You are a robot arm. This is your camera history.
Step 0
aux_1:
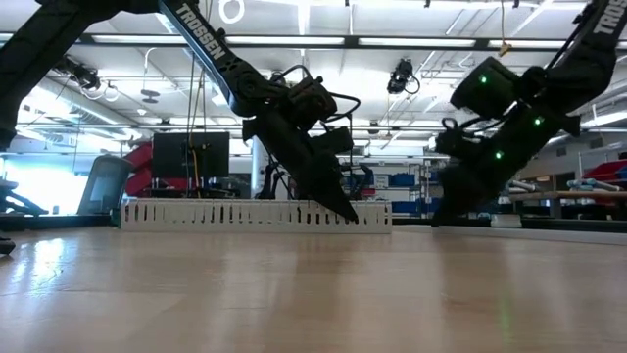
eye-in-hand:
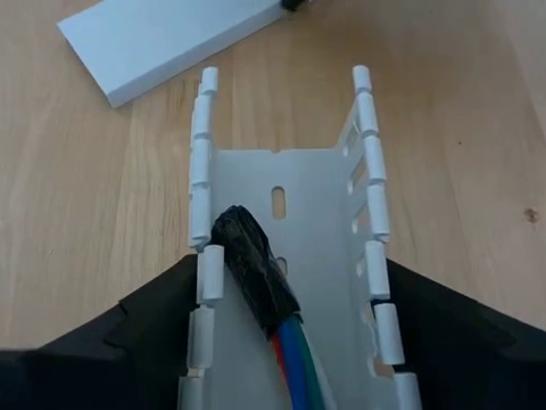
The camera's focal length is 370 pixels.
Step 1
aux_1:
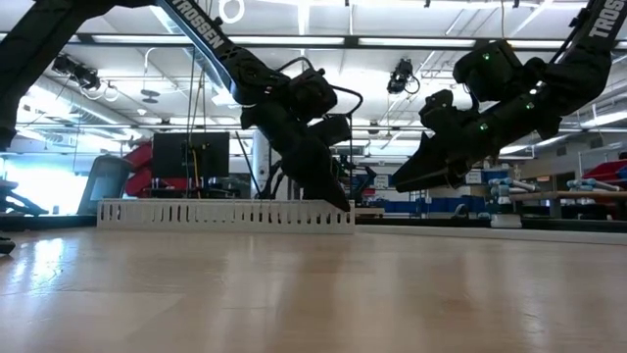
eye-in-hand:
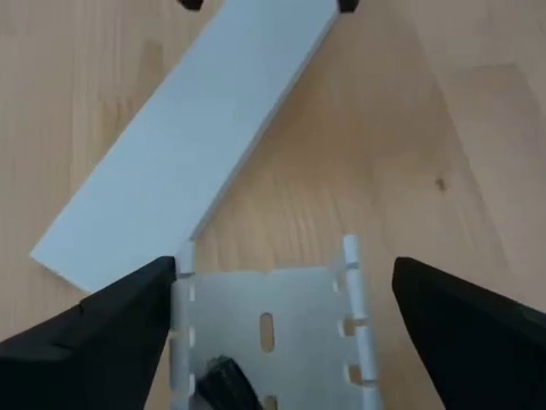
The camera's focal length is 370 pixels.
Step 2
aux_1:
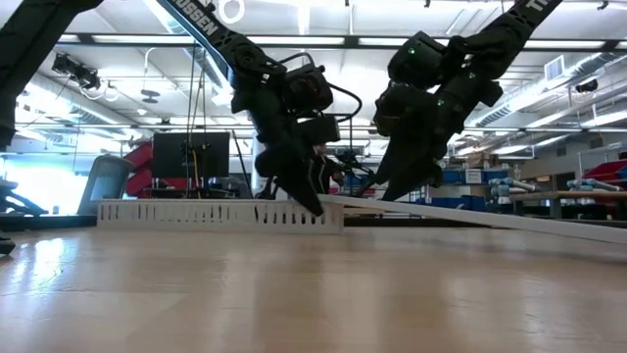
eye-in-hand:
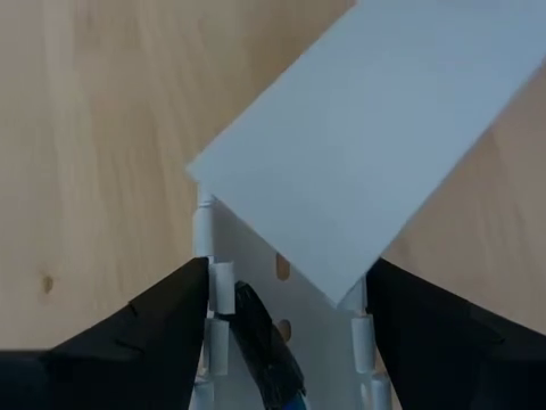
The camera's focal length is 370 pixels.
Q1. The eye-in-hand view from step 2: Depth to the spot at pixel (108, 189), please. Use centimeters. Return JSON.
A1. {"answer_cm": 13.9}

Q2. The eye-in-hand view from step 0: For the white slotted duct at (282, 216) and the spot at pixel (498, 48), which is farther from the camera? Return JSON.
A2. {"answer": "spot at pixel (498, 48)"}

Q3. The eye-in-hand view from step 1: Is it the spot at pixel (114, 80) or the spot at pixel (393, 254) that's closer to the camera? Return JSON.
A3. {"answer": "spot at pixel (393, 254)"}

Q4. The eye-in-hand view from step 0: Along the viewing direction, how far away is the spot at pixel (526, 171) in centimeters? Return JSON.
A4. {"answer_cm": 14.2}

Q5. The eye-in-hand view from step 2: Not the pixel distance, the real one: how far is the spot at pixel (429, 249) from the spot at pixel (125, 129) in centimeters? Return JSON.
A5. {"answer_cm": 12.3}

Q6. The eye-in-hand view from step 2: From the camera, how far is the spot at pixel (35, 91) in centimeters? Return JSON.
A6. {"answer_cm": 14.7}

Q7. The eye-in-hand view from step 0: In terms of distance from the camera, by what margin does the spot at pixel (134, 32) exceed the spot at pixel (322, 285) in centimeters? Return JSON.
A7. {"answer_cm": 3.6}

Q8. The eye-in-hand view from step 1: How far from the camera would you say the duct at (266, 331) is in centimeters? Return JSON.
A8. {"answer_cm": 13.2}

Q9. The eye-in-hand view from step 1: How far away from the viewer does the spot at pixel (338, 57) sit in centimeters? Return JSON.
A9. {"answer_cm": 18.2}

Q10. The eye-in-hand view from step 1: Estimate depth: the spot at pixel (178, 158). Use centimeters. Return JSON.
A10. {"answer_cm": 15.0}

